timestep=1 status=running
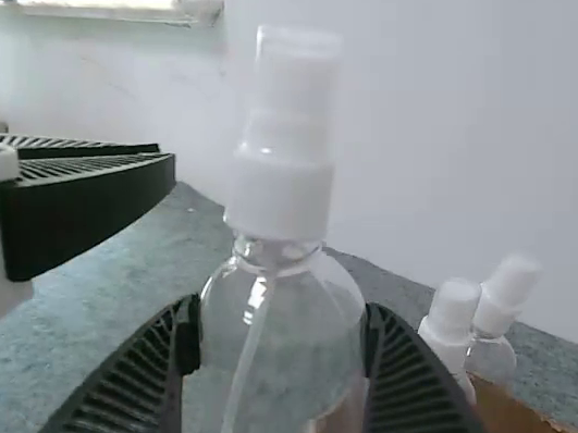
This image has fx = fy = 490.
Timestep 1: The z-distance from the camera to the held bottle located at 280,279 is 10.9 cm.
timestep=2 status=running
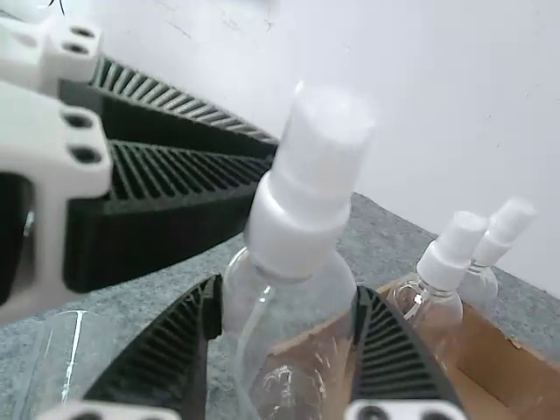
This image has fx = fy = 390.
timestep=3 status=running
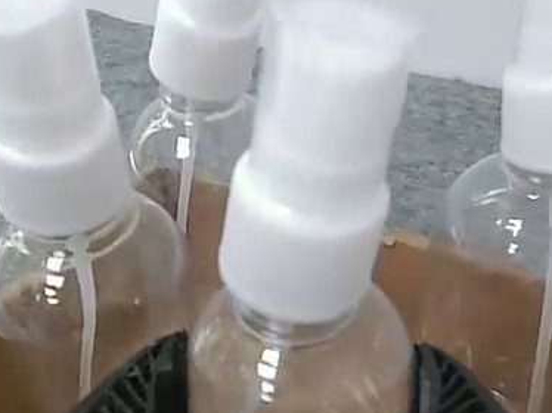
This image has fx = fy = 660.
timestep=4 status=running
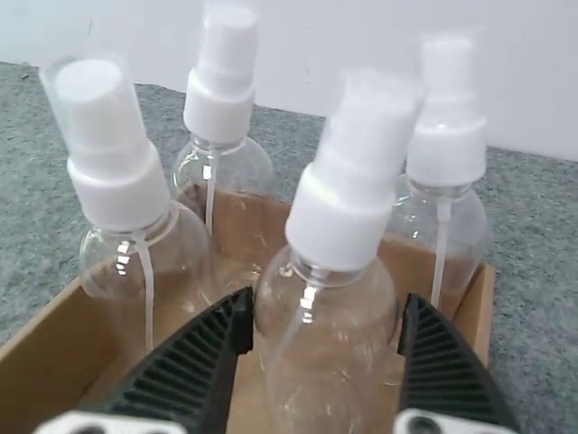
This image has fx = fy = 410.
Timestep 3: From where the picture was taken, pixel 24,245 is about 13.4 cm away.
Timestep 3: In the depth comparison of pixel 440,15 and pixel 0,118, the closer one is pixel 0,118.
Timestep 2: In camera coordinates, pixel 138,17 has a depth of 80.3 cm.
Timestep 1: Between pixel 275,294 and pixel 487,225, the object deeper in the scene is pixel 487,225.
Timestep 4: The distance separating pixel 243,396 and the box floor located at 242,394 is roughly 0.1 cm.
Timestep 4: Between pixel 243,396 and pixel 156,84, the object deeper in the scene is pixel 156,84.
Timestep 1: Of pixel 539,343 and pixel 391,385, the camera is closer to pixel 391,385.
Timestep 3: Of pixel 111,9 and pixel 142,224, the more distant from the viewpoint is pixel 111,9.
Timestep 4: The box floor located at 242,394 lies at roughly 19.0 cm from the camera.
